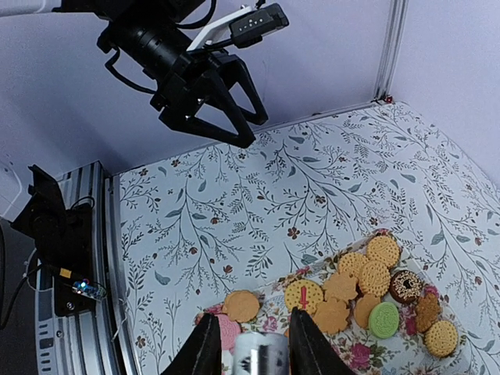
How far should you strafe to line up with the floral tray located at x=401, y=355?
right 17.8 centimeters
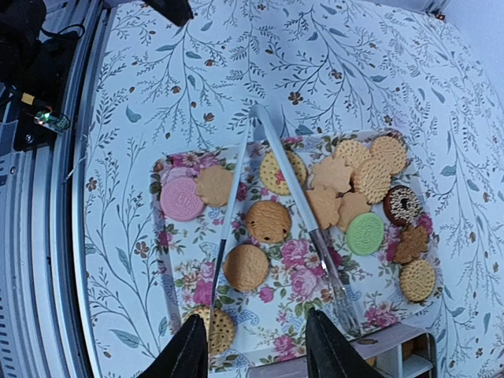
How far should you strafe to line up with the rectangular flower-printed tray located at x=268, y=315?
right 1.4 centimeters
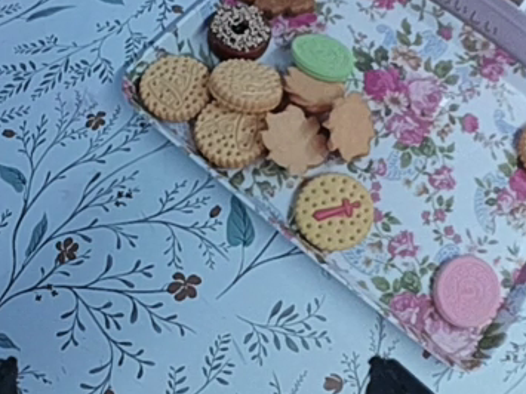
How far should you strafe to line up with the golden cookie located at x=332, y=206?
right 8.3 centimeters
